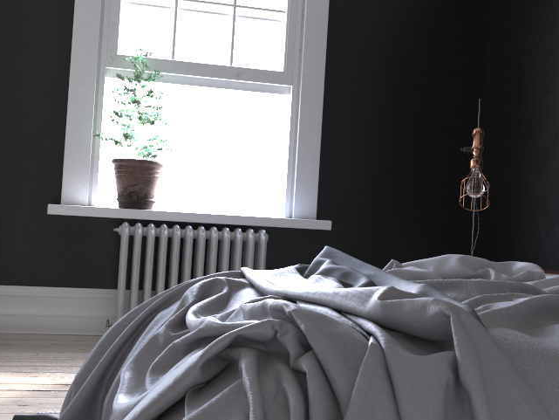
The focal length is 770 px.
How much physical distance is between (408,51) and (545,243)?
6.14 ft

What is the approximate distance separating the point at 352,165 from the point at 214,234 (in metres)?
1.30

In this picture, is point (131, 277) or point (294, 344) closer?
point (294, 344)

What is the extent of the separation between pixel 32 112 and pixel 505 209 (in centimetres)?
353

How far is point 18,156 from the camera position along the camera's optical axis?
544cm

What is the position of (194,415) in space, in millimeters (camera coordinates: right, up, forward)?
(-179, -430, 1639)

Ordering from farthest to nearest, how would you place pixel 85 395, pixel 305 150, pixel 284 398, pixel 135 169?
1. pixel 305 150
2. pixel 135 169
3. pixel 85 395
4. pixel 284 398

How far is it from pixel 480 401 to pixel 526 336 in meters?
0.47

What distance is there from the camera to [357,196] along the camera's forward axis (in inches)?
236

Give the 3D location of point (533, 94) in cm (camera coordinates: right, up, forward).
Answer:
(183, 83, 552)

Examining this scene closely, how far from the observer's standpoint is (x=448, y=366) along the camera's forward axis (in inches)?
64.5

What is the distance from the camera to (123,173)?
17.4ft

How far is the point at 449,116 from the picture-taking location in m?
6.17

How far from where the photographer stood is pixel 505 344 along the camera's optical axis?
6.23ft

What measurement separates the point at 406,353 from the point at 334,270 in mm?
1125

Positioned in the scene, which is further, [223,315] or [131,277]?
[131,277]

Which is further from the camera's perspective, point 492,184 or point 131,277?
point 492,184

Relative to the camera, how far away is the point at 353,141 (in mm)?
5992

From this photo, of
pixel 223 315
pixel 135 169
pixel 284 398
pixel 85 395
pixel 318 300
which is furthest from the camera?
pixel 135 169

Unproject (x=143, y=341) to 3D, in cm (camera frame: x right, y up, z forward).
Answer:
(-48, -47, 277)

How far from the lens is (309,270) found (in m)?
3.00

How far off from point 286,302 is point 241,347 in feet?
0.48

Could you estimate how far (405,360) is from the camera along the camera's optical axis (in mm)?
1636
